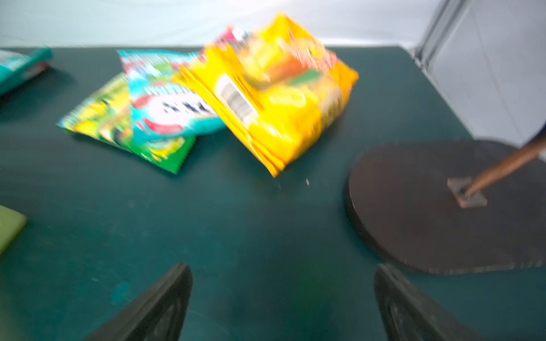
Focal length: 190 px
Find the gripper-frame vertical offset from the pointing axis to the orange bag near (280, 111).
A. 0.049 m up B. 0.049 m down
A
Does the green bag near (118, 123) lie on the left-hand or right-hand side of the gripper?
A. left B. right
A
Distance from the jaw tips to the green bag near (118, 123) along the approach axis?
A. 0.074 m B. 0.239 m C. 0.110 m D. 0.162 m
D
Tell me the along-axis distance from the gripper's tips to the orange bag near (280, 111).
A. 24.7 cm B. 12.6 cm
B
